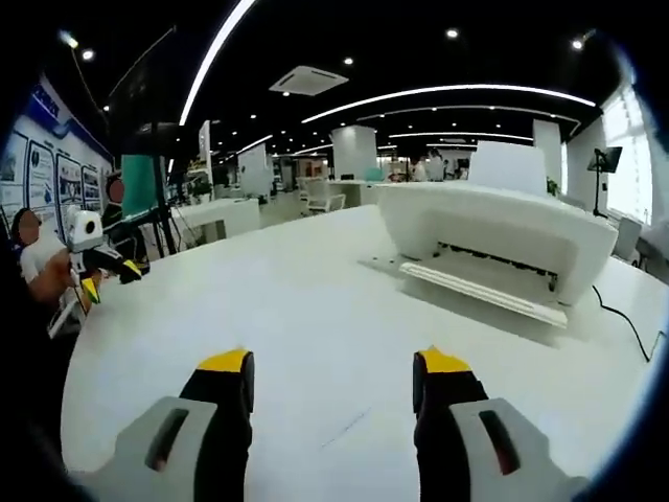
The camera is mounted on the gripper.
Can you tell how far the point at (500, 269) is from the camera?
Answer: About 29.2 cm from the camera.
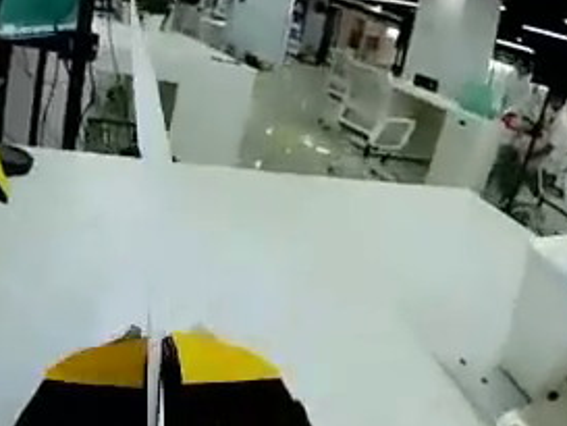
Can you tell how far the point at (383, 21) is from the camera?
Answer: About 528.0 cm from the camera.
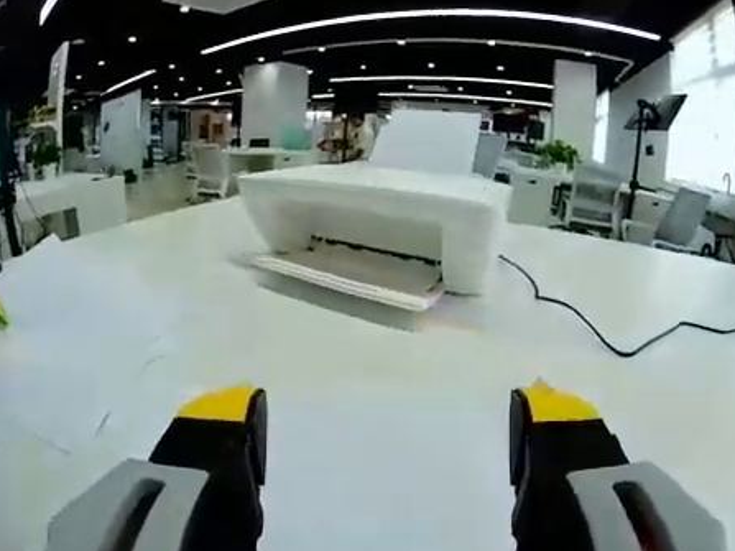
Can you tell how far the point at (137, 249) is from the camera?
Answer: About 59.3 cm from the camera.
